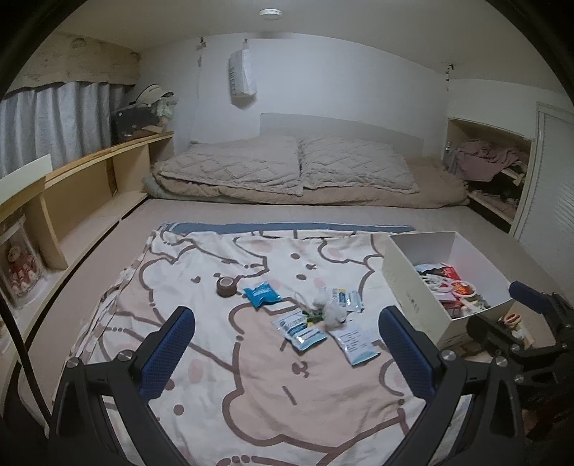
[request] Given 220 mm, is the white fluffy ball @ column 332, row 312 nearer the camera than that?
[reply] no
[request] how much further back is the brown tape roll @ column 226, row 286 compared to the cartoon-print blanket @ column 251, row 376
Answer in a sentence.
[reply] The distance from the camera to the brown tape roll @ column 226, row 286 exceeds that to the cartoon-print blanket @ column 251, row 376 by 162 mm.
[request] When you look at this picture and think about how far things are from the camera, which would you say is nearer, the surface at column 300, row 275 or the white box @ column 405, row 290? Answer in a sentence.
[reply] In the comparison between the surface at column 300, row 275 and the white box @ column 405, row 290, the closer to the camera is the white box @ column 405, row 290.
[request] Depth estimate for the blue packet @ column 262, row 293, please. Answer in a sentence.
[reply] The range from the camera to the blue packet @ column 262, row 293 is 467 mm.
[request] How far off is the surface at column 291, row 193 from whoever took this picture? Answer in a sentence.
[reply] In camera coordinates, the surface at column 291, row 193 has a depth of 976 mm.
